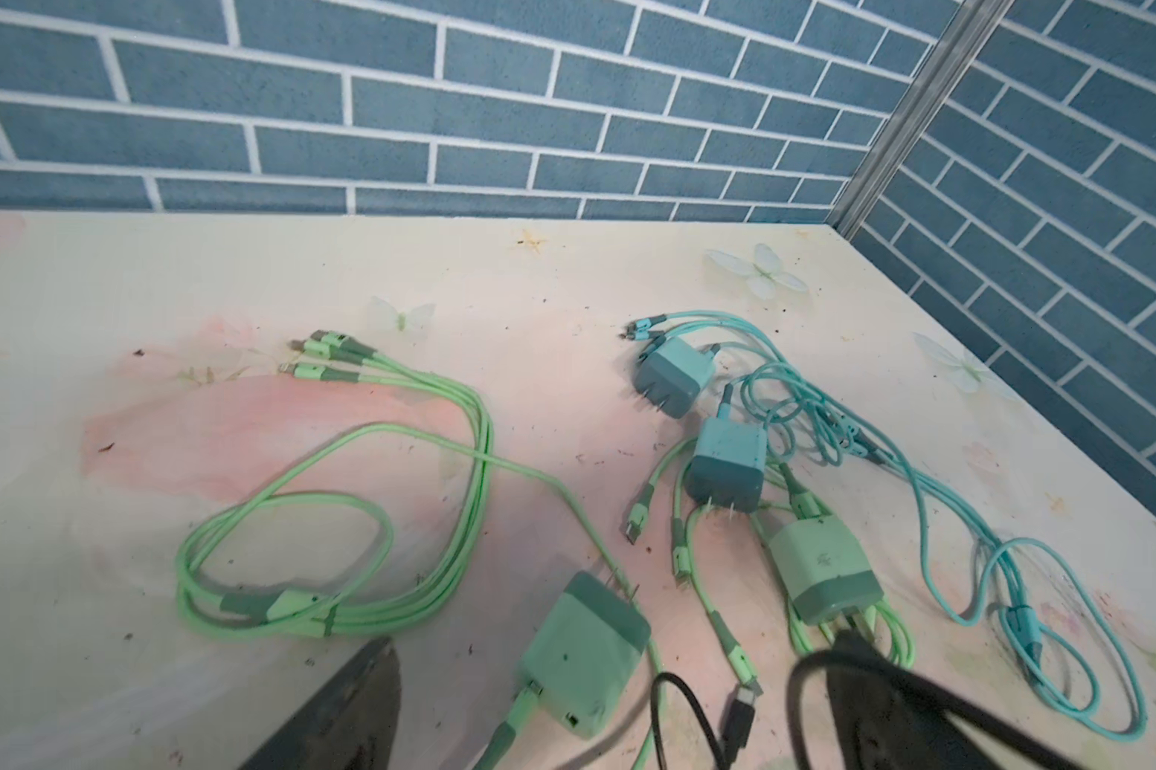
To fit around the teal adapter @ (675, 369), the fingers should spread 0.045 meters.
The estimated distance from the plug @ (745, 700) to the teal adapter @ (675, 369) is 0.180 meters.
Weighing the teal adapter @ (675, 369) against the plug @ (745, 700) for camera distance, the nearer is the plug.
